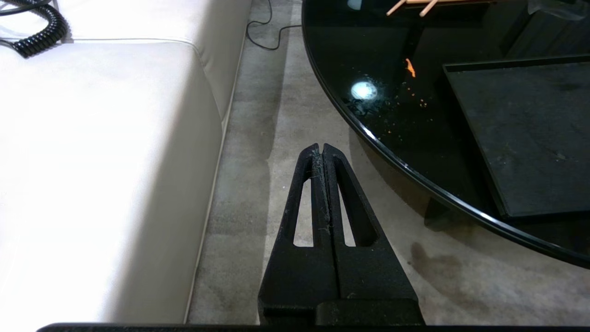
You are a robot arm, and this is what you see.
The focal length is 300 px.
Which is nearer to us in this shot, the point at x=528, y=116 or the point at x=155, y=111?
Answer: The point at x=528, y=116 sits closer.
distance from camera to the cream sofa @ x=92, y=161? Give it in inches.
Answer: 17.2 inches, roughly.
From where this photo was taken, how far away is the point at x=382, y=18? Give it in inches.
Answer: Depth: 21.5 inches.
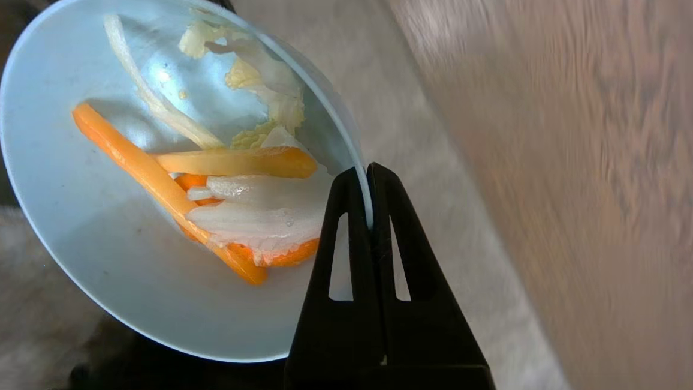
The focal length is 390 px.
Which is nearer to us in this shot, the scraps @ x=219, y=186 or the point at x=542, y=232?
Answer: The scraps @ x=219, y=186 sits closer.
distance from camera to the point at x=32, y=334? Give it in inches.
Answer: 26.8 inches, roughly.
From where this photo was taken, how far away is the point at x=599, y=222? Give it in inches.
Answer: Depth: 28.1 inches.
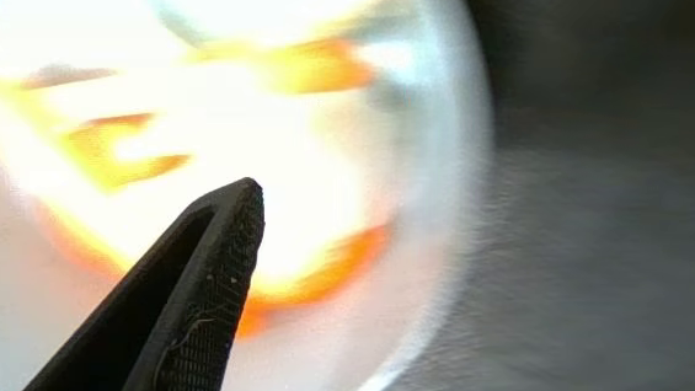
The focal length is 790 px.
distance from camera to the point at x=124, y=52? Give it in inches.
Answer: 7.3 inches, roughly.
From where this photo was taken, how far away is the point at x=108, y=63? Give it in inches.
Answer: Depth: 7.3 inches.
